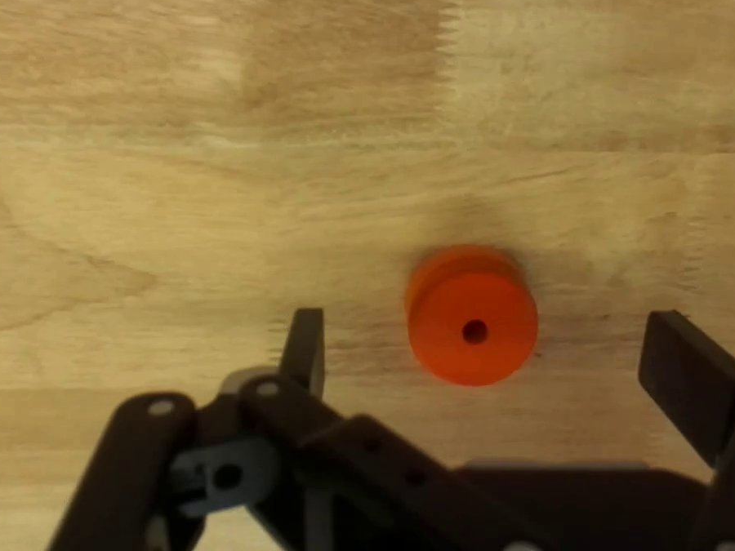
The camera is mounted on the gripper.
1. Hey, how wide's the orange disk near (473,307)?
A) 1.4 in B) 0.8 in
A
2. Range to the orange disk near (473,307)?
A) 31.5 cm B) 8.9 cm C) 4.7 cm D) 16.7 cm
D
